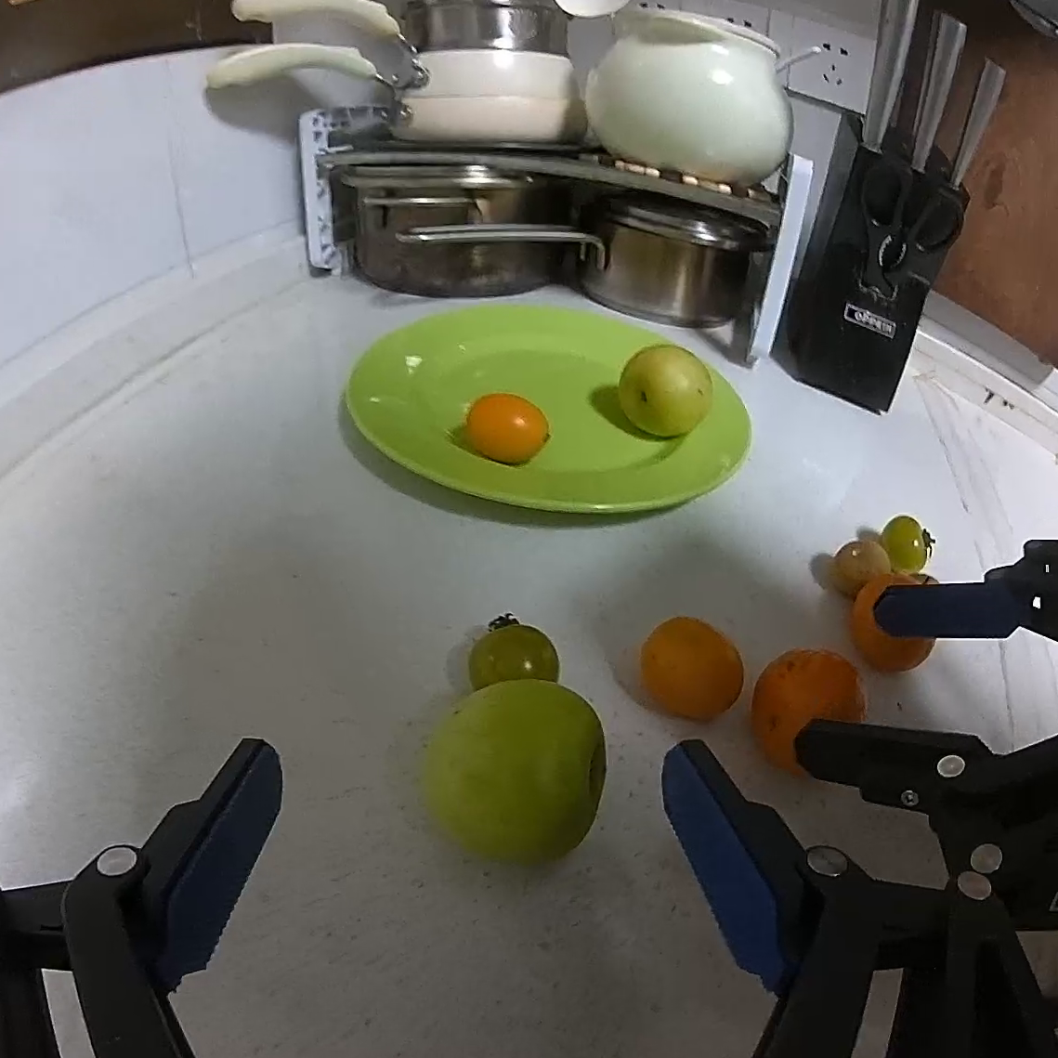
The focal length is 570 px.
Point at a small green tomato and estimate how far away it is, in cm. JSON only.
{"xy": [512, 656], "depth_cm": 17.4}
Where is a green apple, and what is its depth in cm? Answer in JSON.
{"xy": [514, 769], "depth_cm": 12.6}
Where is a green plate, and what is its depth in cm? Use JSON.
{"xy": [702, 482], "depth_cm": 24.2}
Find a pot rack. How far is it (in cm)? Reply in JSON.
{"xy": [542, 163], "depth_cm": 31.9}
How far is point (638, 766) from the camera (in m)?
0.17
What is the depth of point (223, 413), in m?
0.31
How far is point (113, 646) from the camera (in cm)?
19.8
